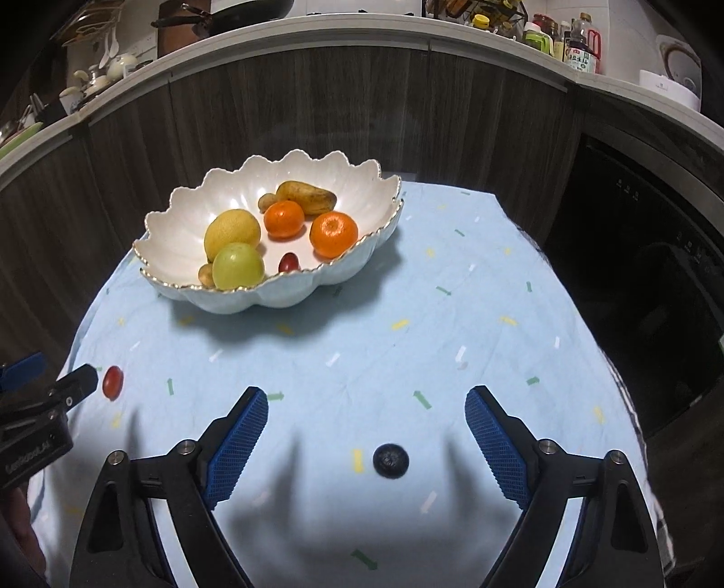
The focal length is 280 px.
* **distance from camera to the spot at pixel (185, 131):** 46.3 cm
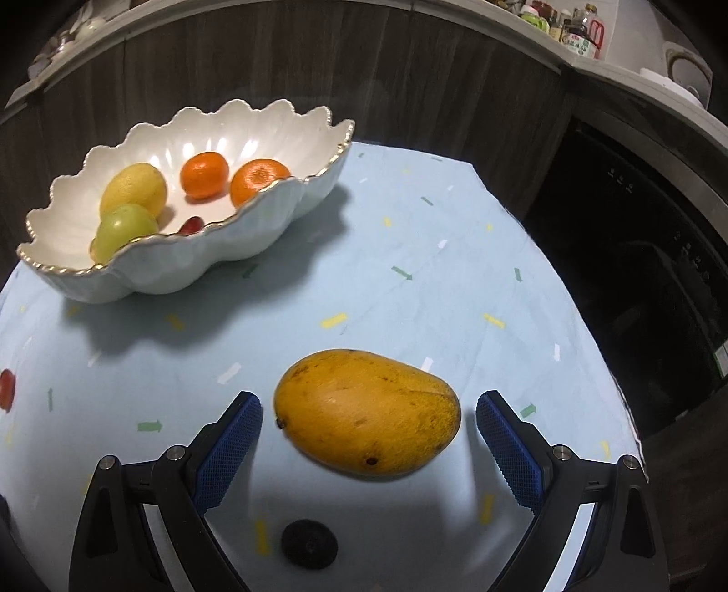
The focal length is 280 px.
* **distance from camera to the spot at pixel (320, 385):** 9.3 cm
